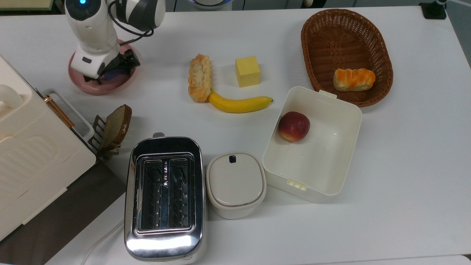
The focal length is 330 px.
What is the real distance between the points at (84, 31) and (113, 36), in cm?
8.7
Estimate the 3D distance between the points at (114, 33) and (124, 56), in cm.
13.8
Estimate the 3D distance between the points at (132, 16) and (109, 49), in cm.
10.3
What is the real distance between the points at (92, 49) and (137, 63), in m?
0.194
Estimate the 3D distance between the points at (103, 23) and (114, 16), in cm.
6.8
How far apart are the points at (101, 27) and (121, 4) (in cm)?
7.2
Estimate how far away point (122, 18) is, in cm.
73.4
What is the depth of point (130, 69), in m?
0.951
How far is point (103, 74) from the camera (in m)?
0.899
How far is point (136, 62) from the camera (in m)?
0.922
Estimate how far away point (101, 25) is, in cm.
67.6
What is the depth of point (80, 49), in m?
0.764
